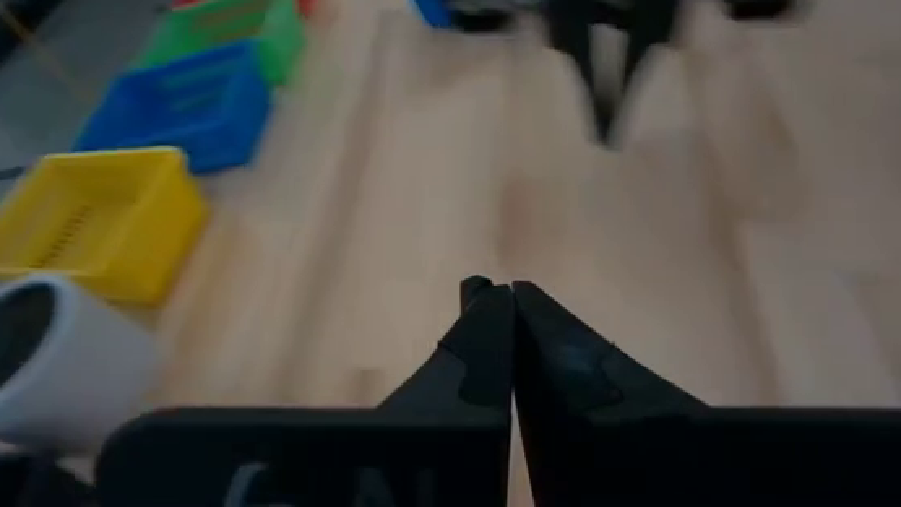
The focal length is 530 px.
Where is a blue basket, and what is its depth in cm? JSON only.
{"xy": [189, 103], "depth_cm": 52.2}
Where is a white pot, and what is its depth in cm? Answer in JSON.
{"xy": [68, 395], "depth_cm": 30.2}
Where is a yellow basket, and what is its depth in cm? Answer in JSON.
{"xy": [98, 221], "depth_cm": 46.2}
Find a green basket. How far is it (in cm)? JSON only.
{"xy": [254, 12], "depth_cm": 57.6}
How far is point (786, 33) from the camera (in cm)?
39.6
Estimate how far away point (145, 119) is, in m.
0.519
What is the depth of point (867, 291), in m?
0.269
